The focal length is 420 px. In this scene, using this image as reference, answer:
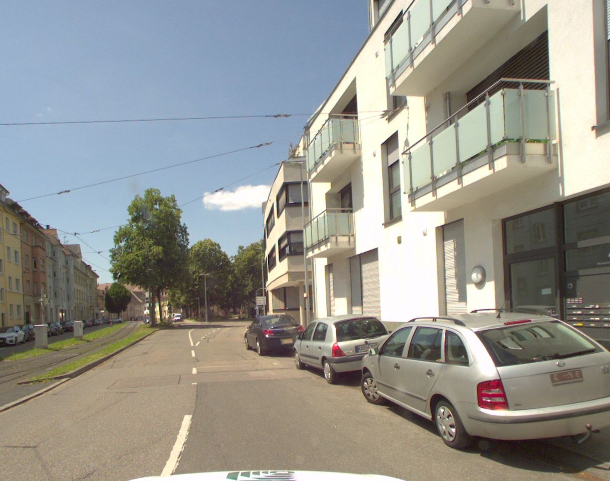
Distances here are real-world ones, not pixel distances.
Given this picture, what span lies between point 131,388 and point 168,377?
1.67 meters

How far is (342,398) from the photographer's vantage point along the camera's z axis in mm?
7375

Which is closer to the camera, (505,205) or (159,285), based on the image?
(505,205)

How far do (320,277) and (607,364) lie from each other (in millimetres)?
15549

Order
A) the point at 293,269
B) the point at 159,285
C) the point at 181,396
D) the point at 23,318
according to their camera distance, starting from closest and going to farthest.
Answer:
the point at 181,396 < the point at 293,269 < the point at 23,318 < the point at 159,285

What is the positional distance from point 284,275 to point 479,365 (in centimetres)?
2340

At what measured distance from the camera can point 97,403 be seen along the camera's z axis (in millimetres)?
6963

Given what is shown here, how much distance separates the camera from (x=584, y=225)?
10.0 meters

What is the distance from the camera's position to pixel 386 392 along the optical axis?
6.28 metres

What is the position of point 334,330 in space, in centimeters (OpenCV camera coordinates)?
(61, 195, 904)

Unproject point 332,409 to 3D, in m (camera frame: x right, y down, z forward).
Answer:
(0.44, 2.73, 6.60)

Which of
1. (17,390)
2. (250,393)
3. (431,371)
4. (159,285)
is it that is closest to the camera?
(431,371)

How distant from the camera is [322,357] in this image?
943 cm

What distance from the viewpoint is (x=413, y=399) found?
5.40m

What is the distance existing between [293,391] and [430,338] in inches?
136

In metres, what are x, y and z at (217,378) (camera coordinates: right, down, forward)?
(-2.18, 3.36, 9.76)

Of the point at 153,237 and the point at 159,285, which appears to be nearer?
the point at 153,237

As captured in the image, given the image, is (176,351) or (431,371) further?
(176,351)

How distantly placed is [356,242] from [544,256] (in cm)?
797

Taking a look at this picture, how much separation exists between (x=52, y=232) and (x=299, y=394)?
74768 millimetres

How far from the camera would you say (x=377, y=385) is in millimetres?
6641

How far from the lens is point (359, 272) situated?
16.0 metres

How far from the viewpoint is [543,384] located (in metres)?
4.17
